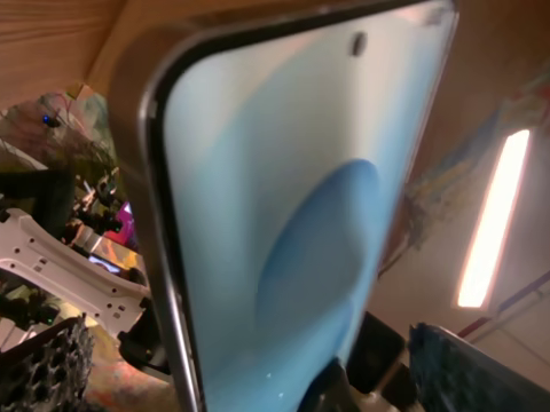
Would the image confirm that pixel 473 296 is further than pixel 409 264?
No

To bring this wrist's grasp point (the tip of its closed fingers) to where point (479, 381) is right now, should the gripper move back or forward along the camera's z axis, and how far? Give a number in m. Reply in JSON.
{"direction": "back", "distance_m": 0.022}

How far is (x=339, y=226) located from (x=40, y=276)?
0.450 metres

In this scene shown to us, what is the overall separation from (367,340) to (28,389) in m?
0.193

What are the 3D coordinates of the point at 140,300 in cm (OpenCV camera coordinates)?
(-16.9, 11.9, 45.9)

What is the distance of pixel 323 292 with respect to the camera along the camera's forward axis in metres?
0.105

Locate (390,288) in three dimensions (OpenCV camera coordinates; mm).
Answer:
(785, 569, 2572)

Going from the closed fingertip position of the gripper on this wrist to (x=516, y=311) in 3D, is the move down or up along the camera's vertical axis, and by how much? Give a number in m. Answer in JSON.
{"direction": "down", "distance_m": 0.466}

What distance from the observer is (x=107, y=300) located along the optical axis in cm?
44.5

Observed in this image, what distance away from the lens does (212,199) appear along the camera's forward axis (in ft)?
0.202

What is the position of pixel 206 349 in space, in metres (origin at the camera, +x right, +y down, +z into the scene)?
(-0.014, 0.029, 0.074)

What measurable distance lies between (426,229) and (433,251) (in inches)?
5.78

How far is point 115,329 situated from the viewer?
44.5 cm

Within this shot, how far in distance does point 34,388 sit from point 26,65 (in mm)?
680

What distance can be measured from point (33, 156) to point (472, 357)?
2.652 metres

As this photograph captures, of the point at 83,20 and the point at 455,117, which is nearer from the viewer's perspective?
the point at 83,20

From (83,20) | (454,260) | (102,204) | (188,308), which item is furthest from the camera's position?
(454,260)

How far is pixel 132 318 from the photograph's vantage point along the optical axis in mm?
451

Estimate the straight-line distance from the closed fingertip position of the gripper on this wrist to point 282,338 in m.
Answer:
0.007

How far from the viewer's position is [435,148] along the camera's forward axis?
83.0 centimetres

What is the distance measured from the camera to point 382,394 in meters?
0.208

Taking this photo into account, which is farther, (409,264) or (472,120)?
(409,264)

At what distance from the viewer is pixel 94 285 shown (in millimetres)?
443

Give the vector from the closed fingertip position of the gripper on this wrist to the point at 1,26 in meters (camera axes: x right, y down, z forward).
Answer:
(-0.354, -0.270, 0.373)

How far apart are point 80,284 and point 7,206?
127 mm

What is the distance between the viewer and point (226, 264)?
70mm

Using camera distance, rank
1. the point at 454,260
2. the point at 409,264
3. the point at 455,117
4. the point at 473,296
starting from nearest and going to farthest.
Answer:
the point at 455,117
the point at 473,296
the point at 454,260
the point at 409,264
